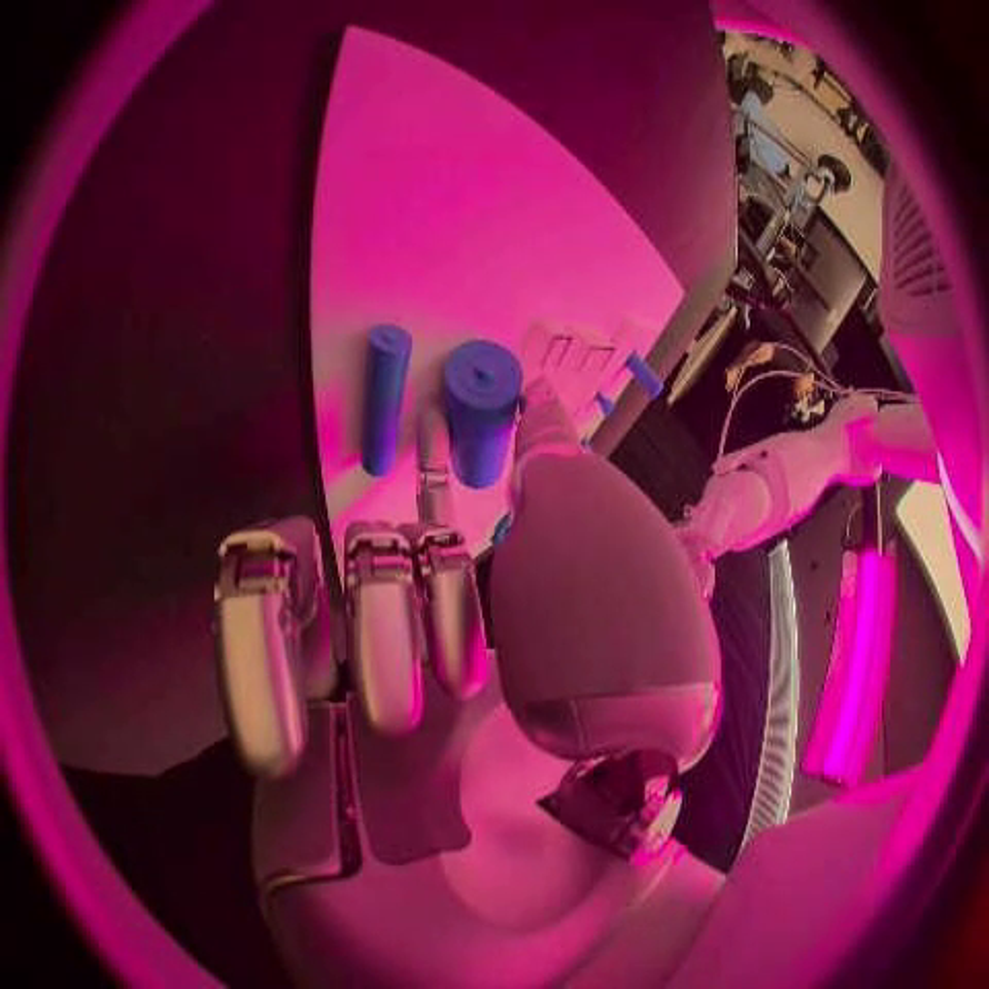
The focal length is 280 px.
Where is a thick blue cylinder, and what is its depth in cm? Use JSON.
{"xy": [390, 349], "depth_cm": 7.9}
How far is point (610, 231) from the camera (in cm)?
12.3
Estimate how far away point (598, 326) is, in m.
0.184
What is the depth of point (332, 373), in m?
0.086
